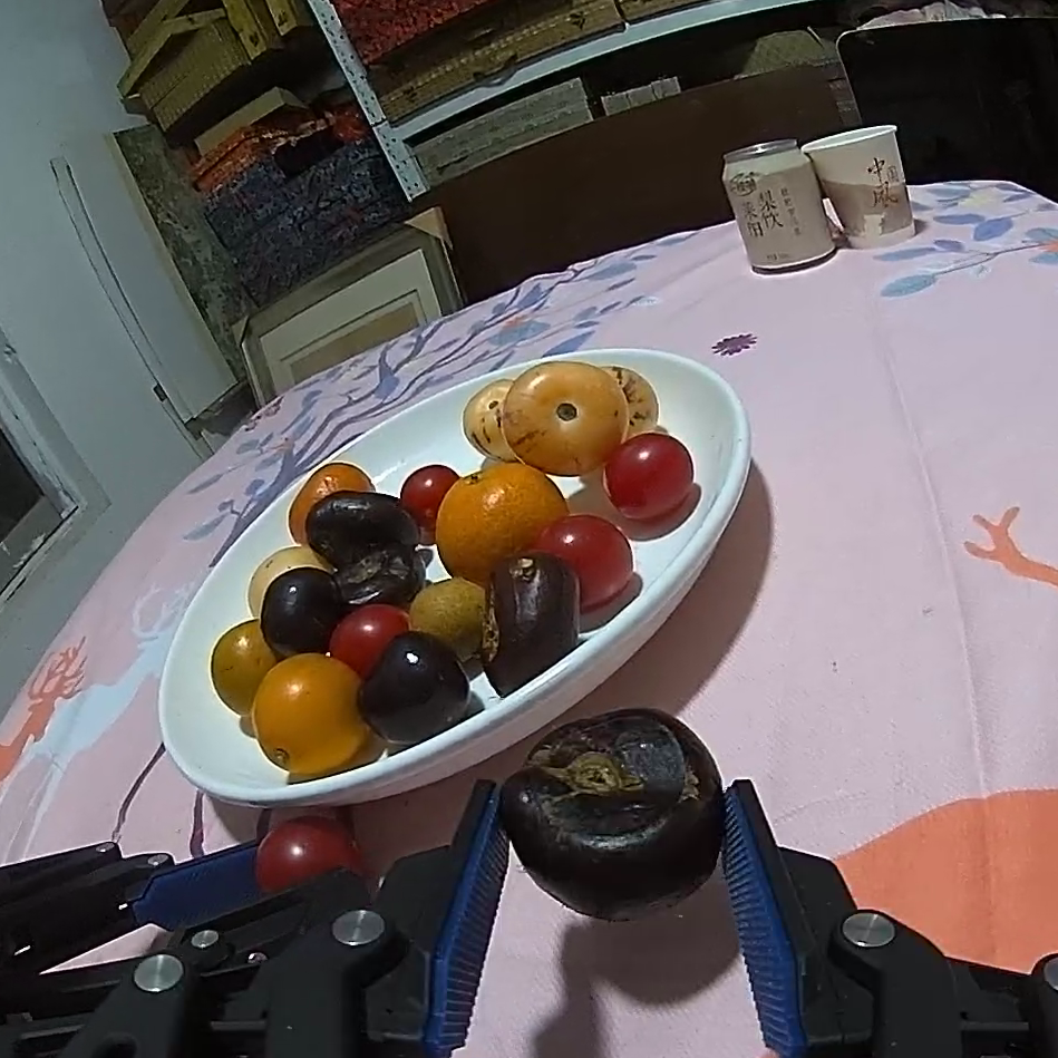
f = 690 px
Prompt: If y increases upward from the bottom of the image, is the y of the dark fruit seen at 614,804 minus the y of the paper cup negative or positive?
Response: negative

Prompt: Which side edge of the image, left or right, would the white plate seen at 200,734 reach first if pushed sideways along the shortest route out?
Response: left

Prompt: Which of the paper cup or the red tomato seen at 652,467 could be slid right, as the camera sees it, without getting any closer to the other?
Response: the paper cup

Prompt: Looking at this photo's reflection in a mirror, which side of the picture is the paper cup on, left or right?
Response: left

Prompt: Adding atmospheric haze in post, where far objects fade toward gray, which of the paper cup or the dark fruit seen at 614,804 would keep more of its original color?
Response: the dark fruit

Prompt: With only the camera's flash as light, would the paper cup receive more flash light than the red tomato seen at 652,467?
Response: no

